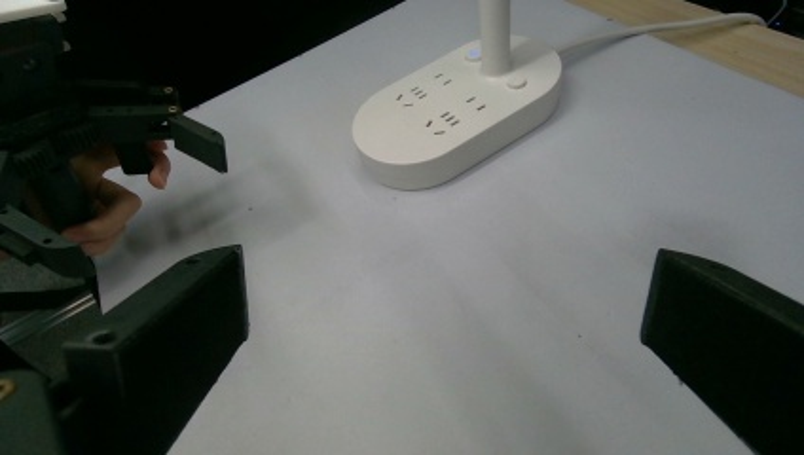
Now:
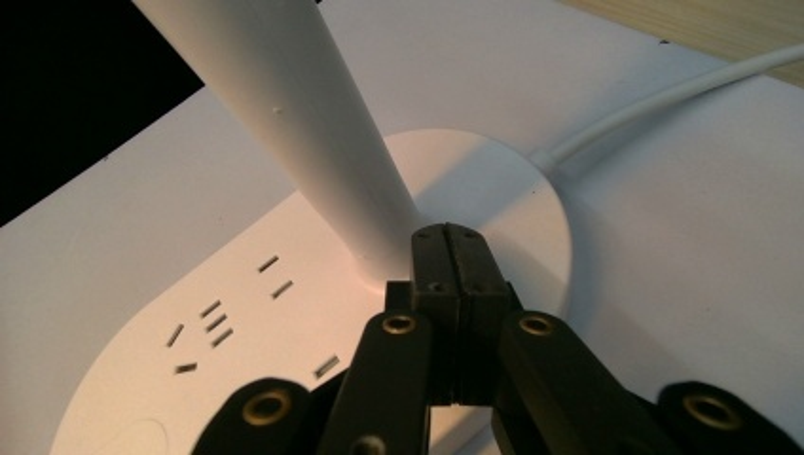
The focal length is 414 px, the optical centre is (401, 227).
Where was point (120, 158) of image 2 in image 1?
[308, 56]
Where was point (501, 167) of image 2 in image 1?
[537, 47]
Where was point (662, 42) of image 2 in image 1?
[608, 20]
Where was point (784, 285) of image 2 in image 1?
[636, 95]
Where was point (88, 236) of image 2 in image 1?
[301, 88]
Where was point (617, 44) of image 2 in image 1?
[589, 19]
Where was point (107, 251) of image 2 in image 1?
[317, 93]
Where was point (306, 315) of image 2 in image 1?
[460, 88]
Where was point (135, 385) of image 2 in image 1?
[386, 110]
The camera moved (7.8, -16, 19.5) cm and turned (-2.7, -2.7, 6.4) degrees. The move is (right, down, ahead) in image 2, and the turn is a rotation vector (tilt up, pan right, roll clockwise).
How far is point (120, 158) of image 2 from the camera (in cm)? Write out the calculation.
In image 1: (308, 56)
Lens distortion: small
Without the rotation = (308, 56) rotated by (2.7, 2.7, -6.4) degrees = (307, 45)
Shift in x = 307 - 120 = 187 px
Pixels from centre = 307 - 401 = -94 px
Depth = (focal length × move right - pixels from centre × move ahead) / shift = (414 × 7.8 - (-94) × 19.5) / 187 = (3229.2 - (-1833)) / 187 = 5062.2 / 187 = 27.1 cm
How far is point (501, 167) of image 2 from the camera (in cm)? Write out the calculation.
In image 1: (537, 47)
Lens distortion: small
Without the rotation = (537, 47) rotated by (2.7, 2.7, -6.4) degrees = (539, 4)
Shift in y = 4 - 167 = -163 px
Pixels from centre = 4 - 227 = -223 px
Depth = (focal length × move down - pixels from centre × move ahead) / shift = (414 × (-16) - (-223) × 19.5) / (-163) = (-6624 - (-4348.5)) / (-163) = -2275.5 / (-163) = 14.0 cm
